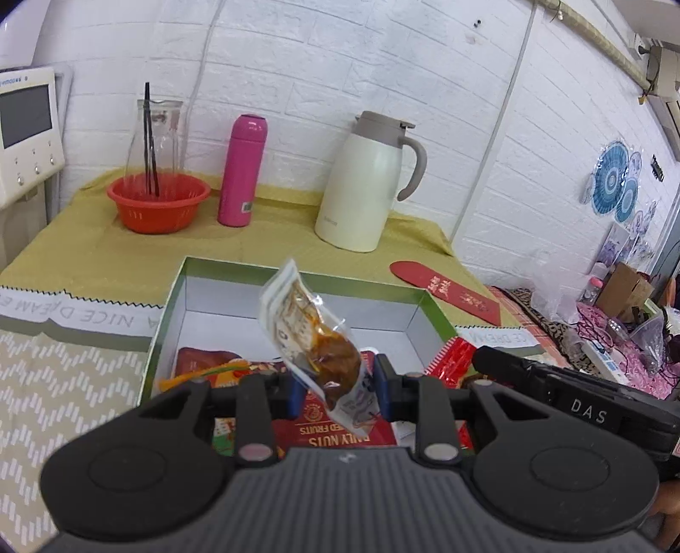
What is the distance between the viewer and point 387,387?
10.5 cm

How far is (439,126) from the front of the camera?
2.079 ft

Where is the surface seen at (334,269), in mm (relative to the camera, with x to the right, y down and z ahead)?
(-26, -22, 518)

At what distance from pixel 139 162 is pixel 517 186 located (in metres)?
0.90

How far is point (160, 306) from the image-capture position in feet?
1.01

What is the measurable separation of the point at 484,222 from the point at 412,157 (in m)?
0.30

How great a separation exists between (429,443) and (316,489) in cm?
2.7

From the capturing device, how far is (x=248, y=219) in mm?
550

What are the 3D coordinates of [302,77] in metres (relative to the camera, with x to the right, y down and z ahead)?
(-0.090, -0.389, 0.507)

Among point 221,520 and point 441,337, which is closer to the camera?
point 221,520

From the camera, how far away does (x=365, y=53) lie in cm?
50.6

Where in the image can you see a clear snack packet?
[317, 340]

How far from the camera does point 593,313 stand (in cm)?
106.2

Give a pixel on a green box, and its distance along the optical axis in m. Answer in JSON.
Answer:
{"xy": [169, 306], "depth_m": 0.232}

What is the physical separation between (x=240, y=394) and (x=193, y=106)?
0.59 metres

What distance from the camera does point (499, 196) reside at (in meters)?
0.78

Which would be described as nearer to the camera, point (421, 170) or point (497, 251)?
point (421, 170)

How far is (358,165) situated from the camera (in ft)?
1.75

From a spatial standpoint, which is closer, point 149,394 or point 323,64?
point 149,394
